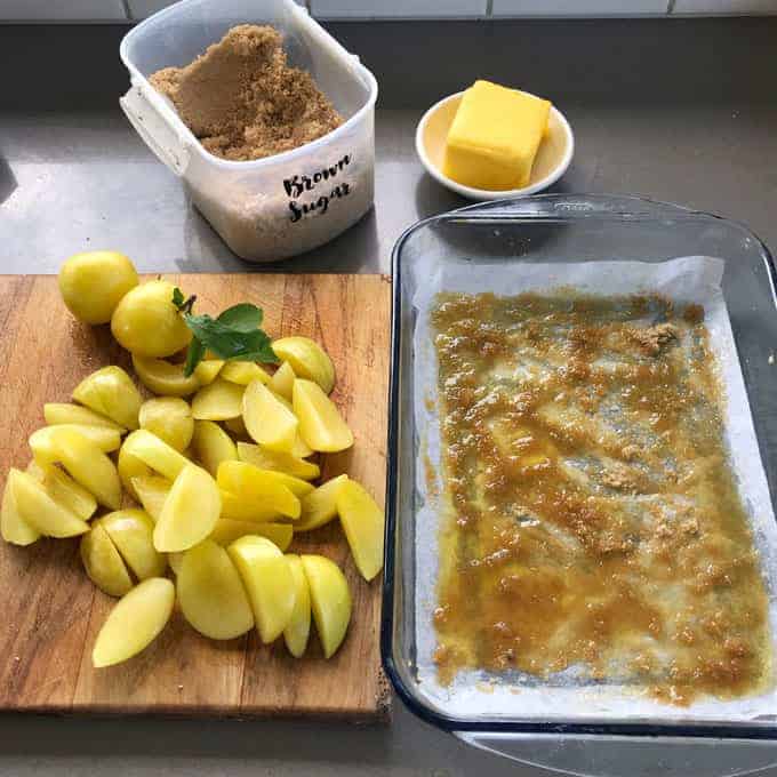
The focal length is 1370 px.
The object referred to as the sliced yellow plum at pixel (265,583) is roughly 5.2 centimetres long.
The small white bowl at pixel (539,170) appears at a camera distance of 87.1 centimetres.
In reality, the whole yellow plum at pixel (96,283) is 4.3 centimetres wide.
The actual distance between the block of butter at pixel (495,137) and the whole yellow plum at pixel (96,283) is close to 25.3 centimetres.
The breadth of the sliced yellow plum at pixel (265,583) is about 2.3 centimetres.
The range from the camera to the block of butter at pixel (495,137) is 82.7 centimetres.
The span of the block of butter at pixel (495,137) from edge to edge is 5.5 centimetres.
